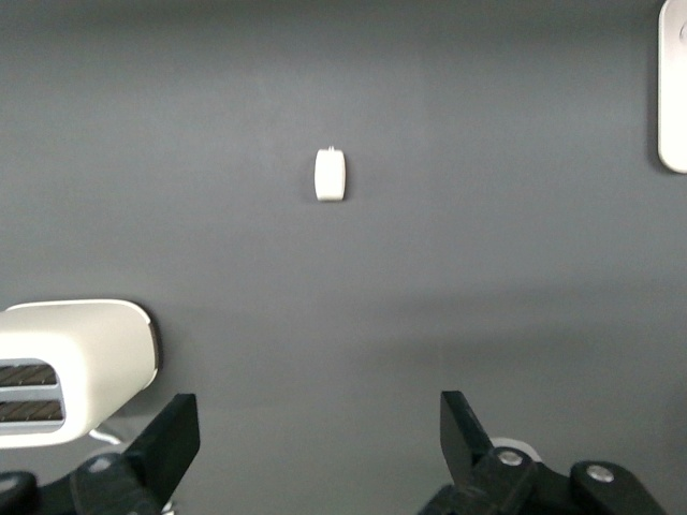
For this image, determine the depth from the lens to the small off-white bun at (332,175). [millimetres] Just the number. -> 529
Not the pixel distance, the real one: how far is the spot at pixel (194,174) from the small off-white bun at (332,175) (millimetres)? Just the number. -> 194
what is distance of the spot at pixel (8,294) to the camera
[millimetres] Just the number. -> 606
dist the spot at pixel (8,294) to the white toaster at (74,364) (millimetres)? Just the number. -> 277
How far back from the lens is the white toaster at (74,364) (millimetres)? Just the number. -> 436
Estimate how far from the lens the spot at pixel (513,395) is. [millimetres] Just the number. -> 599
